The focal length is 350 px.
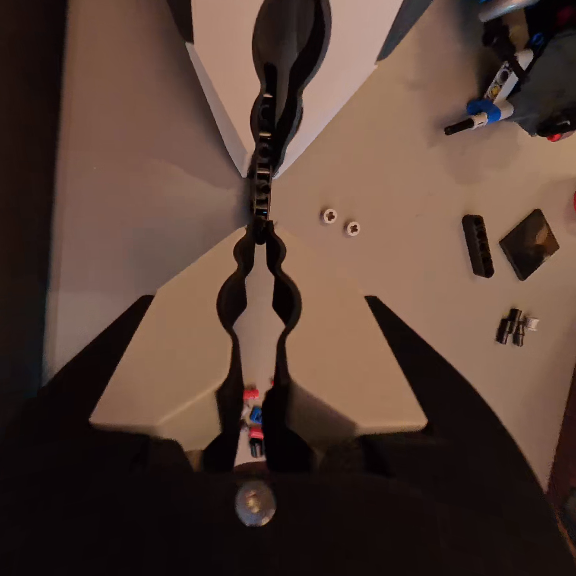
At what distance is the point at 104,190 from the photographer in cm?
14.5

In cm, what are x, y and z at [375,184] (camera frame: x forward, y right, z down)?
(18.6, 4.5, -5.7)

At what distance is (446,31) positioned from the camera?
0.574ft

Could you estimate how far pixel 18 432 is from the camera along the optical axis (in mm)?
60

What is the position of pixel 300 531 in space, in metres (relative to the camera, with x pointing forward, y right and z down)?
(0.050, 0.001, 0.032)

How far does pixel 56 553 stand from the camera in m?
0.04

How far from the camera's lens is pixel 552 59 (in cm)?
16.0

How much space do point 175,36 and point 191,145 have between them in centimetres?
4.5

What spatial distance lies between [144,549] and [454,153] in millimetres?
215

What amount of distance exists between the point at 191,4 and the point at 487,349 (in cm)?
24.7

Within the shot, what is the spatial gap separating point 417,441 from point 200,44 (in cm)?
11.8

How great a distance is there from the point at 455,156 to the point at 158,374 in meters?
0.20

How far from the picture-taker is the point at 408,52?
0.17m

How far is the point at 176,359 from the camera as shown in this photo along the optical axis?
7.5 centimetres

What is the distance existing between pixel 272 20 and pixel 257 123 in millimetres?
58

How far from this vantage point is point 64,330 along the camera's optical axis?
0.510ft

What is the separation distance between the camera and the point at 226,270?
0.10 m

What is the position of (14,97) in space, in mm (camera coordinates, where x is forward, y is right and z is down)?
(113, -100, -70)
